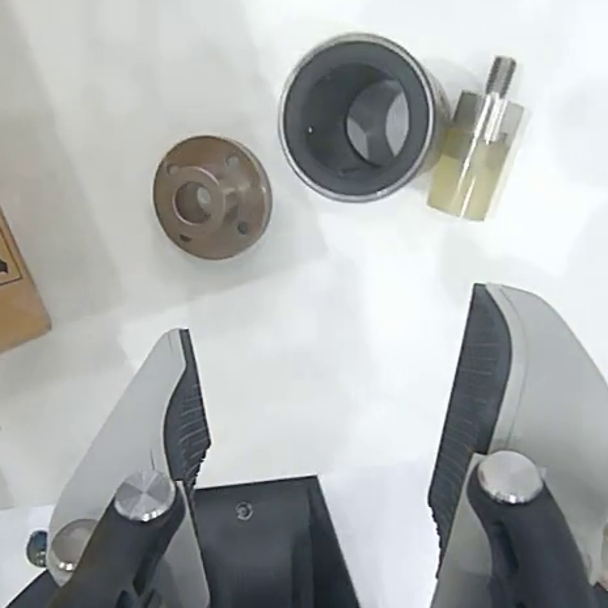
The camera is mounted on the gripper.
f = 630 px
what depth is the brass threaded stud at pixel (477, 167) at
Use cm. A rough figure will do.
25 cm
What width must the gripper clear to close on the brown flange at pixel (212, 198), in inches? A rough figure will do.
2 in
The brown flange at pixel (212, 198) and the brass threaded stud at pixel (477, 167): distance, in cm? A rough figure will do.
11 cm
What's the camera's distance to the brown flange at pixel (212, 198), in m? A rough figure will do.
0.28 m
